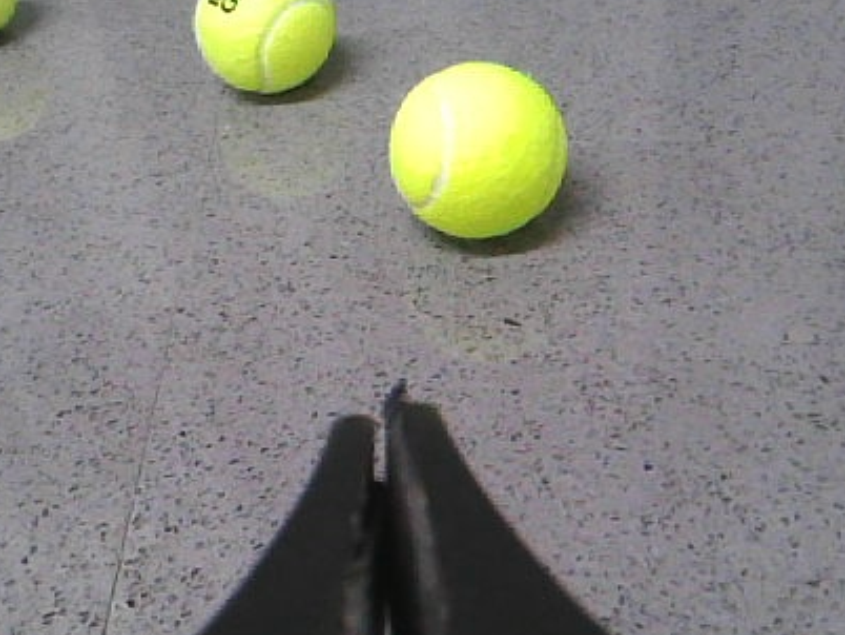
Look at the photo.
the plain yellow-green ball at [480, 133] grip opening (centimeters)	7
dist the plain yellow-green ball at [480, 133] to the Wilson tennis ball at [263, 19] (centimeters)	15
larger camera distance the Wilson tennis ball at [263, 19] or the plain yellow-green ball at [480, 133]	Wilson tennis ball
